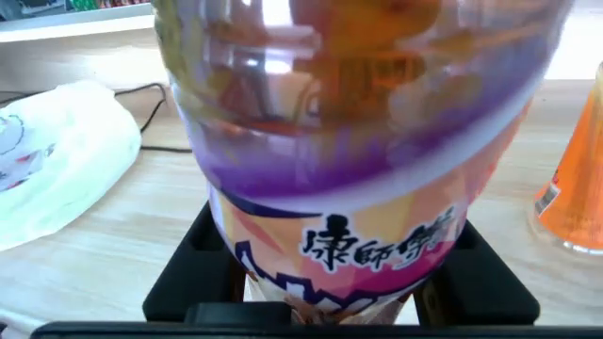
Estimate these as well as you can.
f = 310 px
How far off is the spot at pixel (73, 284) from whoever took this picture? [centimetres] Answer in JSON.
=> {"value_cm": 33}
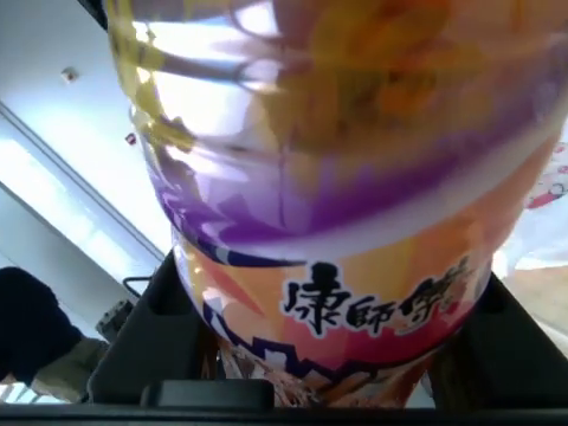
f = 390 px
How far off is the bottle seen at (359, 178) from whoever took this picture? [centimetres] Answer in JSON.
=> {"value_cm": 5}
